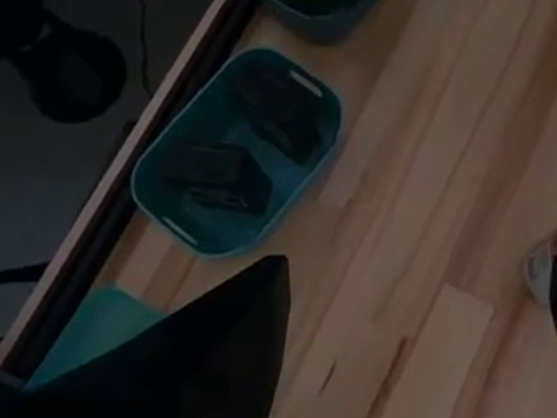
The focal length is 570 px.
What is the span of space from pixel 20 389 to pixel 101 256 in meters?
0.110

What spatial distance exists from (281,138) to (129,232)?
0.489 feet

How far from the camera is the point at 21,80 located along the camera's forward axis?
1.570 m

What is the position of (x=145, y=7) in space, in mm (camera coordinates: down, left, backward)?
(-536, 348, -1554)

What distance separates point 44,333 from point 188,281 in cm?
11.4

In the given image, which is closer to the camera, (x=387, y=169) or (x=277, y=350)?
(x=277, y=350)

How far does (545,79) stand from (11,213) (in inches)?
53.12

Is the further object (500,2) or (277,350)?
(500,2)

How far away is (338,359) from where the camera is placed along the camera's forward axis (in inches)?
16.78

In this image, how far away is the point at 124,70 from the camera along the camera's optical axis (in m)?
1.517

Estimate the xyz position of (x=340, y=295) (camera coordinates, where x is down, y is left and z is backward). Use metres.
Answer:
(0.067, -0.049, -0.438)

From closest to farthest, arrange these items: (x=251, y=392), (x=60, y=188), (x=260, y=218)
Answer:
(x=251, y=392) → (x=260, y=218) → (x=60, y=188)

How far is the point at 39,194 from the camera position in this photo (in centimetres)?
147.6

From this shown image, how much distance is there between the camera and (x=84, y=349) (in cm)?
42.8

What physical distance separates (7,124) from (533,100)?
1.422 m

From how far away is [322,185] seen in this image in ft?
1.516

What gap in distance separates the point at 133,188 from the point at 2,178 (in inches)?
48.45

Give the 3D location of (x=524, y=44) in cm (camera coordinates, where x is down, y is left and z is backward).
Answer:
(-14.2, -21.2, -45.5)

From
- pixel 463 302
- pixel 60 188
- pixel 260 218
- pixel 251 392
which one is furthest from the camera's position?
pixel 60 188

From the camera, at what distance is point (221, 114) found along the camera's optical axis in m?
0.464

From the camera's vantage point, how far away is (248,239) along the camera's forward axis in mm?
454

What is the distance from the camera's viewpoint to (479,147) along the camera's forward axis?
44.1 cm

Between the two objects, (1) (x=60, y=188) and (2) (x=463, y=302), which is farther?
(1) (x=60, y=188)
